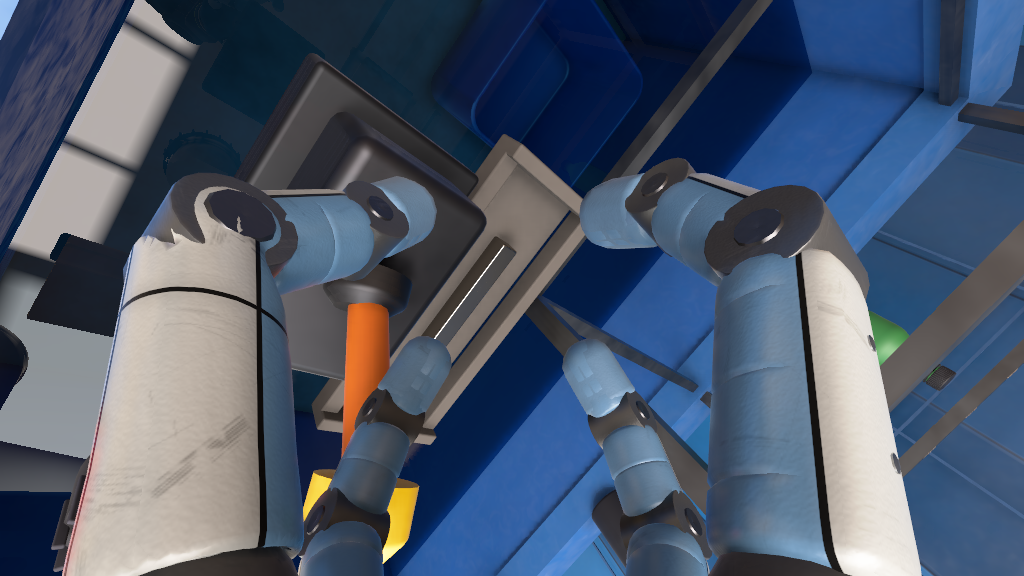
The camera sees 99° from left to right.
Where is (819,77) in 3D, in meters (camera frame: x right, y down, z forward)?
(0.592, -0.405, 0.851)

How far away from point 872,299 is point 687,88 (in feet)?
3.687

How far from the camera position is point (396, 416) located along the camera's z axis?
138 mm

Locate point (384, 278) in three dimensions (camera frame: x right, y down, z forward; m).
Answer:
(-0.057, -0.004, 0.198)

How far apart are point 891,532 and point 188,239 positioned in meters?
0.084

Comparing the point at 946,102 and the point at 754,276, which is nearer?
the point at 754,276

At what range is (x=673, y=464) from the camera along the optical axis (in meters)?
0.304

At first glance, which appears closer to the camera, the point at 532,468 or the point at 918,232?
the point at 532,468

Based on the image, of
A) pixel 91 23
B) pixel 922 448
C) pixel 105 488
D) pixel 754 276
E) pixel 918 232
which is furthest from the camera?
pixel 918 232

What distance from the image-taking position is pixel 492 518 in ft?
3.223

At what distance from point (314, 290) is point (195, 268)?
0.154m

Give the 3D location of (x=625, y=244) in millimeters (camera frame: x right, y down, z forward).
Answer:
(29, -11, 112)

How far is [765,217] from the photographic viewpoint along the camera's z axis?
0.220ft

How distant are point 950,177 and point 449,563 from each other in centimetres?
159.6

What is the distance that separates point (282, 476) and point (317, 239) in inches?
1.64

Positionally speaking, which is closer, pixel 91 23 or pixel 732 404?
pixel 732 404

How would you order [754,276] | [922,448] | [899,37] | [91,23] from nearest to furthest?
[754,276] → [91,23] → [922,448] → [899,37]

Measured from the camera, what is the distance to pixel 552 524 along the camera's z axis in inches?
34.41

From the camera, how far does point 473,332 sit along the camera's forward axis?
0.426 metres

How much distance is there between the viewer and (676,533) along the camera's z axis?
11.1cm

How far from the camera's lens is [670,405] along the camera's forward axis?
2.645 ft

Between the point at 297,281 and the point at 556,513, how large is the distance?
0.926m

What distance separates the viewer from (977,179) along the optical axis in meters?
1.122
